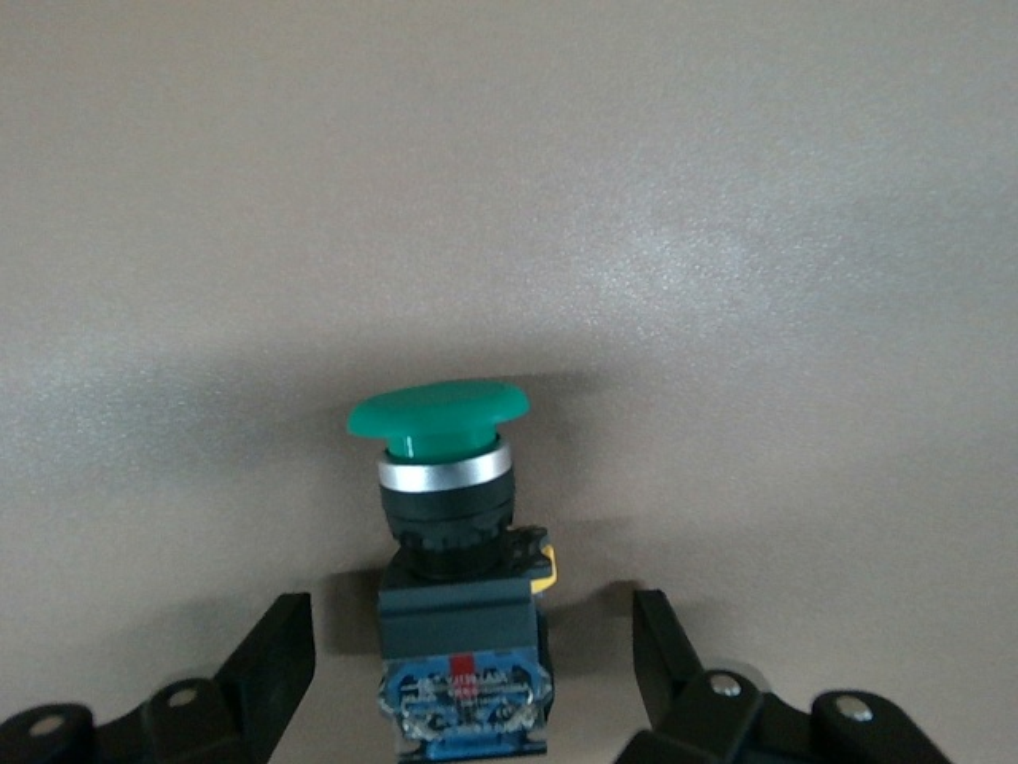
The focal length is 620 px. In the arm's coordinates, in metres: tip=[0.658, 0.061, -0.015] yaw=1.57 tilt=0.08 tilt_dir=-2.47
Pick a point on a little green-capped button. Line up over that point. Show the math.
Little green-capped button: at (436, 422)
Spot straight below the gripper: (472, 608)
Error right in the image ≈ -0.002 m
Error up in the image ≈ 0.053 m
Image right, in the arm's axes = (cos(yaw), sin(yaw)) = (cos(1.57), sin(1.57)) = (0.001, 1.000)
Image up, in the arm's axes = (-sin(yaw), cos(yaw)) = (-1.000, 0.001)
Move = error right × image right + error up × image up = -0.002 × (0.001, 1.000) + 0.053 × (-1.000, 0.001) = (-0.053, -0.002) m
Goal = tip + move = (0.658, 0.061) + (-0.053, -0.002) = (0.605, 0.059) m
Length of the move = √((-0.053)² + (-0.002)²) = 0.053 m
Already lined up (within 0.02 m)? 0.053 ≥ 0.02, so no
